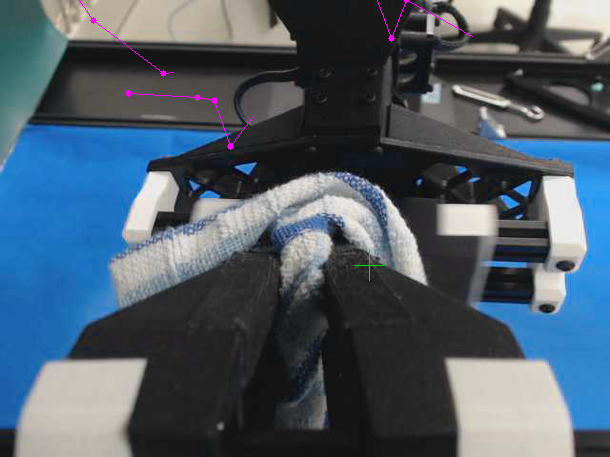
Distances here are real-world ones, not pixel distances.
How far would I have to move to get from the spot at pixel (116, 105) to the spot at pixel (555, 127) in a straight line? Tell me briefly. Just about 20.3 inches.
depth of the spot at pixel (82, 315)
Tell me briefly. Maybe 19.6 inches.
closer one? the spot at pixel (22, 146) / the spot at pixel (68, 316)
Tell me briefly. The spot at pixel (68, 316), it seems.
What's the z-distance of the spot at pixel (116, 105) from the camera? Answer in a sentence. It's about 28.9 inches away.
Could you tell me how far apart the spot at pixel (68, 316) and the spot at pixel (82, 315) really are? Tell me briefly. Just about 0.5 inches.
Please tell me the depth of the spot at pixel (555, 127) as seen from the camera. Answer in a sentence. I'd say 27.3 inches.
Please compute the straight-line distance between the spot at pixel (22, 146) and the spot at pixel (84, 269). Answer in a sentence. That's roughly 8.4 inches.
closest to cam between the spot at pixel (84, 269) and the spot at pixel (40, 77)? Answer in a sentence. The spot at pixel (84, 269) is closer.
